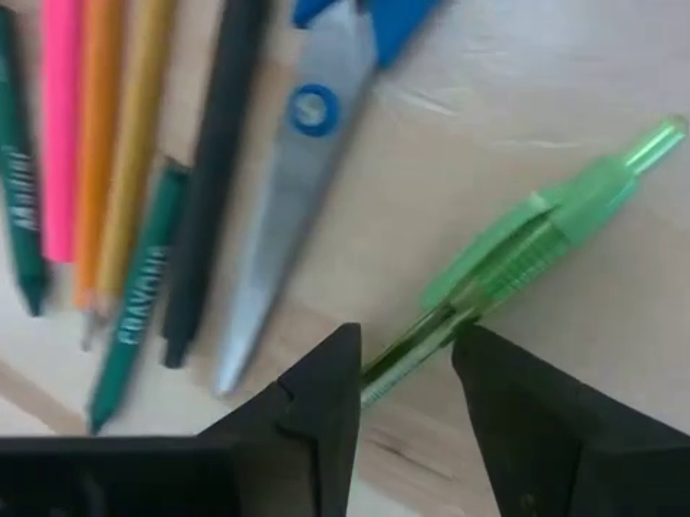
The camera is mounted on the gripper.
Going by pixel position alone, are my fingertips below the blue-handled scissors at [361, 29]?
yes
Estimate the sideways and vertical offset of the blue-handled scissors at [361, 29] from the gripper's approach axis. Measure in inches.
0.5 in to the left, 2.6 in up
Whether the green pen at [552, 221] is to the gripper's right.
yes
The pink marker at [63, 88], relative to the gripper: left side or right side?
left
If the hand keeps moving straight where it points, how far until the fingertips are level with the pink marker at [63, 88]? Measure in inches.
~1.1 in
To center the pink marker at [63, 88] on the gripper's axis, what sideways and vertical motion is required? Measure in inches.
3.5 in to the left, 2.2 in up
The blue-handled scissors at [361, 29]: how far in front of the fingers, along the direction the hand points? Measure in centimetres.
~1.1 cm
